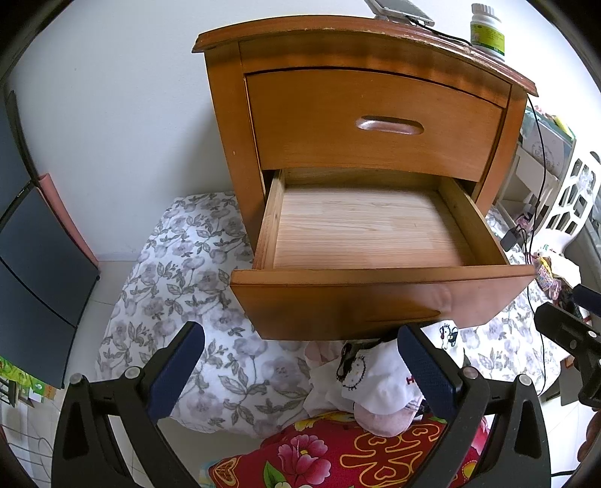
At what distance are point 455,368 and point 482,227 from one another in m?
0.323

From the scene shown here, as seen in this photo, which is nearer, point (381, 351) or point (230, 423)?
point (381, 351)

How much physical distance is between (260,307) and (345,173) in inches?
12.64

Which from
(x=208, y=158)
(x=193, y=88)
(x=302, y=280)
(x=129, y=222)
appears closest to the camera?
(x=302, y=280)

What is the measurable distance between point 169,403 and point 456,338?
30.1cm

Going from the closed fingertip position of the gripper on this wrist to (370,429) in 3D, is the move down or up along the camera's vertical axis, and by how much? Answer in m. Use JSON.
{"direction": "down", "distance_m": 0.161}

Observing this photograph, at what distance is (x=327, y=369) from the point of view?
12.94 inches

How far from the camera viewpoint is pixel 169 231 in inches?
25.46

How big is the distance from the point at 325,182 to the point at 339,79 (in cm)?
24.2

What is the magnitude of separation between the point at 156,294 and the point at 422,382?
1.961 feet

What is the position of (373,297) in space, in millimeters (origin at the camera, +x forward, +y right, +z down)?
(207, 69, 39)

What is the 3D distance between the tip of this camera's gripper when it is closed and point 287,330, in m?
0.156

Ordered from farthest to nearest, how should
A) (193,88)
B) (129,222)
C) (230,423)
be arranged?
(129,222) > (193,88) > (230,423)

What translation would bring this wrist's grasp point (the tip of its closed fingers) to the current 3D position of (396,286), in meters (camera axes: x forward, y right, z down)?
(0.062, 0.087, -0.008)

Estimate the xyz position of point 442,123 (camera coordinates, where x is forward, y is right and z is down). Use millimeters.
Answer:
(233, 197, -184)

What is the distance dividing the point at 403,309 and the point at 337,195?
266mm

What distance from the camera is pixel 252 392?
0.359 m

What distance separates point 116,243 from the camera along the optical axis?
0.991 m

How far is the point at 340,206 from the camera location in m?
0.403

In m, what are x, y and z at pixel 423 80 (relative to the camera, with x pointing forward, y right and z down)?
(0.193, 0.154, -0.220)

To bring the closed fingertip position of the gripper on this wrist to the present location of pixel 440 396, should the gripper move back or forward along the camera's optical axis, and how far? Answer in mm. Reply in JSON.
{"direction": "back", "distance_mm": 65}

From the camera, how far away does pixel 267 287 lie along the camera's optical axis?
0.202m

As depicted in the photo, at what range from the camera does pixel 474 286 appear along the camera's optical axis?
0.190 meters

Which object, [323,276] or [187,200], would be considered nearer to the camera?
[323,276]

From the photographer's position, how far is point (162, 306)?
47.9cm

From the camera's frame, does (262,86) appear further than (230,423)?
No

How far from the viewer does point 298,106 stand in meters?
0.242
